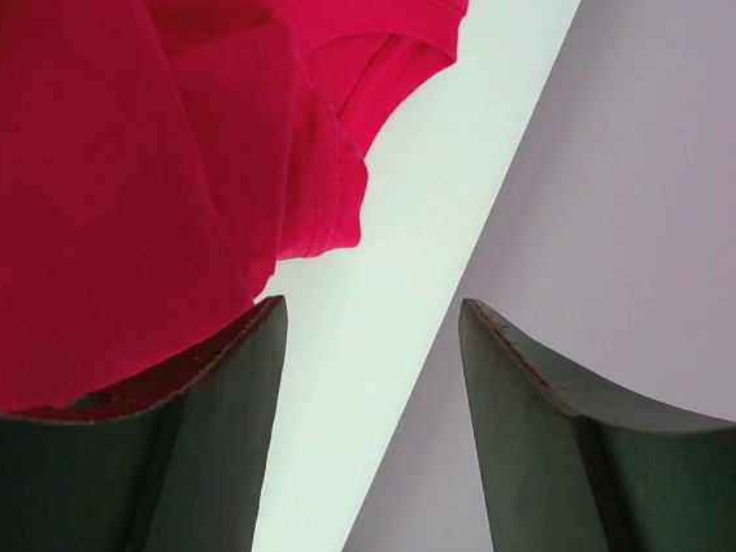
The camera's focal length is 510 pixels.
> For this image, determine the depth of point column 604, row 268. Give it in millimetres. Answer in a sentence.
Measured from the camera, point column 604, row 268 is 393 mm away.
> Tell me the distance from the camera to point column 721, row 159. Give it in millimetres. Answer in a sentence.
Seen from the camera, point column 721, row 159 lies at a depth of 359 mm.
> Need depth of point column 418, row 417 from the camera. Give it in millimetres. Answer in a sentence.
The camera depth at point column 418, row 417 is 457 mm.
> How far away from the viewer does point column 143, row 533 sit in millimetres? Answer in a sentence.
Looking through the camera, point column 143, row 533 is about 64 mm away.
